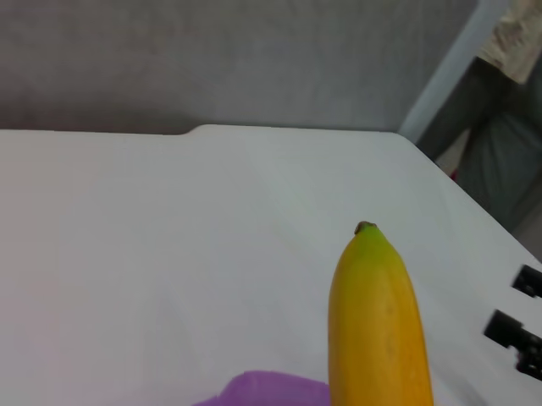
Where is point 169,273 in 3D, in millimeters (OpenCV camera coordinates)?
(-73, 52, 392)

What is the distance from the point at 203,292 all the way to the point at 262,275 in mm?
61

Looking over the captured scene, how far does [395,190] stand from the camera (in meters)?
0.65

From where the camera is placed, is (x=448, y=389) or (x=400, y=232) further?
(x=400, y=232)

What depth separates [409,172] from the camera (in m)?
0.71

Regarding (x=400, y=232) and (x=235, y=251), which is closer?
(x=235, y=251)

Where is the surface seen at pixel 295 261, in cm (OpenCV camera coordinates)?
(2.8, 5.1, 46.5)

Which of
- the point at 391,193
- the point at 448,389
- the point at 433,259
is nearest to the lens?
the point at 448,389

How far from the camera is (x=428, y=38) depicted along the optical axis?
0.66 meters

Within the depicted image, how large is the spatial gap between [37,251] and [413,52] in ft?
1.68

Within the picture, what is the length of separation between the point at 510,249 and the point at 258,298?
40.2 centimetres

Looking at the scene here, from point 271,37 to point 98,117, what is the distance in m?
0.20

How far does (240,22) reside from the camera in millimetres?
503

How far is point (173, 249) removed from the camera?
0.41 m

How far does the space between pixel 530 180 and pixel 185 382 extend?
3.223 ft

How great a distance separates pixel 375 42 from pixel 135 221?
0.37 meters

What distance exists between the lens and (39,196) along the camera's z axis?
40.0cm

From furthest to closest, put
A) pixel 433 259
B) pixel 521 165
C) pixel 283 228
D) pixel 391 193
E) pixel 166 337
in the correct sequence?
pixel 521 165, pixel 391 193, pixel 433 259, pixel 283 228, pixel 166 337

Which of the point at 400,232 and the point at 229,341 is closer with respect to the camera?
the point at 229,341

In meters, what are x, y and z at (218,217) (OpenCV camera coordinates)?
(-0.042, 0.011, 0.468)

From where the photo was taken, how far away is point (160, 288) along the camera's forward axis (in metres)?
0.38

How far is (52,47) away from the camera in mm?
442

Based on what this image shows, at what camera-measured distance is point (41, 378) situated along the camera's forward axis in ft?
0.97
